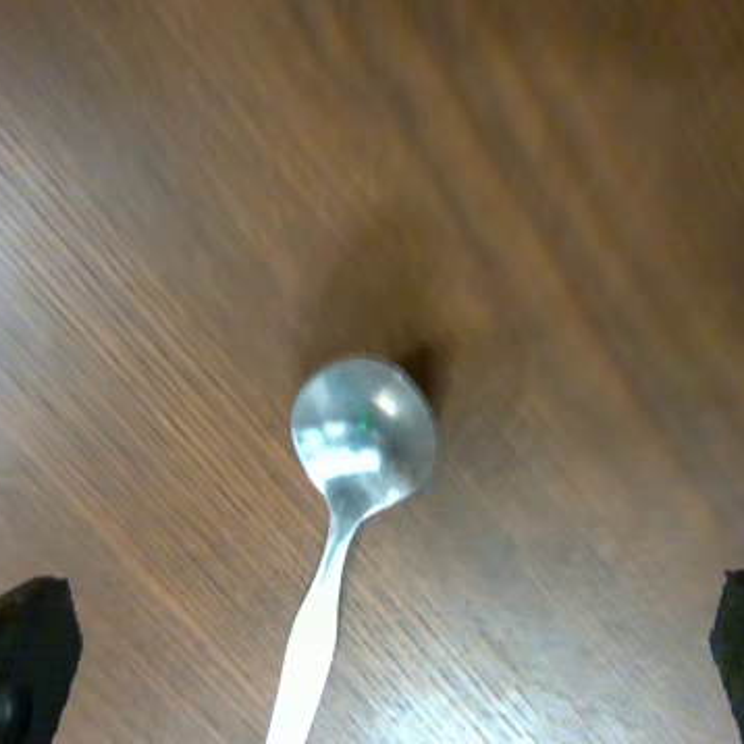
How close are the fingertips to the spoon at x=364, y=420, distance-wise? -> Around 0.032 m
